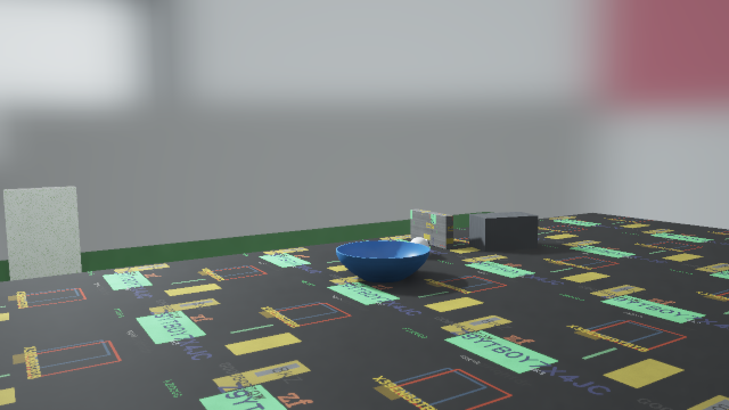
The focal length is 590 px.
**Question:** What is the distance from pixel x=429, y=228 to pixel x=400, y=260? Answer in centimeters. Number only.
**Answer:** 27.2

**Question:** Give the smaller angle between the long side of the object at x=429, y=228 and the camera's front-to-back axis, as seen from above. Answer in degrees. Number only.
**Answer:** 29

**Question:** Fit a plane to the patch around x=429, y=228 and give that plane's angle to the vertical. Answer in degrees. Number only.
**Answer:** 0

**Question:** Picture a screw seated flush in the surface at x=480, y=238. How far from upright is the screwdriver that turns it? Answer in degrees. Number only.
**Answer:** 90

